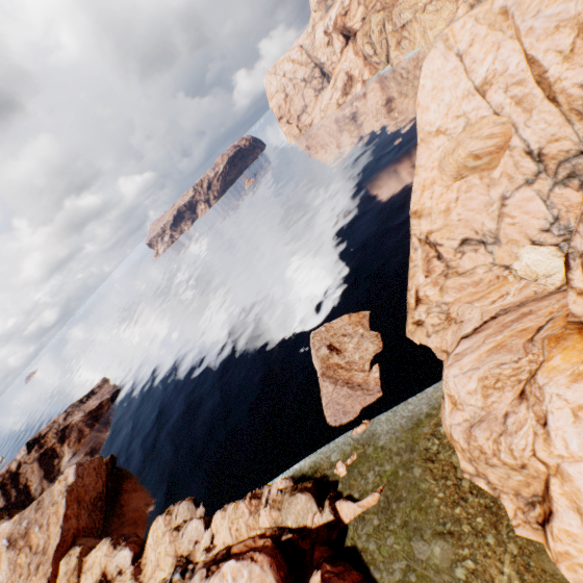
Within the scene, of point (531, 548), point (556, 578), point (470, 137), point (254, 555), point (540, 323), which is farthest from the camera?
point (470, 137)

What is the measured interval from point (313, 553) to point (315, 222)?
2309 inches

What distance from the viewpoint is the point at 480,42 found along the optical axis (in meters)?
22.6

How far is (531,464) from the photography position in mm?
15652

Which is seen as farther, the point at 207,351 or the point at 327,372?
the point at 207,351

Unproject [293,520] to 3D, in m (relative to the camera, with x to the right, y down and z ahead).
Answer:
(0.10, 17.65, 25.61)

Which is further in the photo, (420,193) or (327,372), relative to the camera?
(327,372)

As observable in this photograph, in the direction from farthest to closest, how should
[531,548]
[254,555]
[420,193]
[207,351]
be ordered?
[207,351]
[420,193]
[254,555]
[531,548]

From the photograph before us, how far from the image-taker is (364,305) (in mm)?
42178

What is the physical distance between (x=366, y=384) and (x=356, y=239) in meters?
27.7

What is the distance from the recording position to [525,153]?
22331 millimetres

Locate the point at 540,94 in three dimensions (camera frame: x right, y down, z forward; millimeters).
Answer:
(13985, -11092, 19277)

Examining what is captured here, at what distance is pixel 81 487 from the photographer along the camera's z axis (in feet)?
163

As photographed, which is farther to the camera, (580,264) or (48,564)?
(48,564)

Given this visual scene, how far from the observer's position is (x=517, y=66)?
67.1 ft

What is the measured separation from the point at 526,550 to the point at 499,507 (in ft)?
7.23

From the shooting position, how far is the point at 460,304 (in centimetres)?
2805

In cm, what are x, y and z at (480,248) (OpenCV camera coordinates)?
(1622, -373, 2923)

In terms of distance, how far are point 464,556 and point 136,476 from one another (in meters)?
50.9

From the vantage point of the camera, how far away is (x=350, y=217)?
61.7 m

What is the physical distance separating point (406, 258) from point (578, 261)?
2799cm

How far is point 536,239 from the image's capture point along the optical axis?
2341 centimetres

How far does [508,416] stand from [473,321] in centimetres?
973
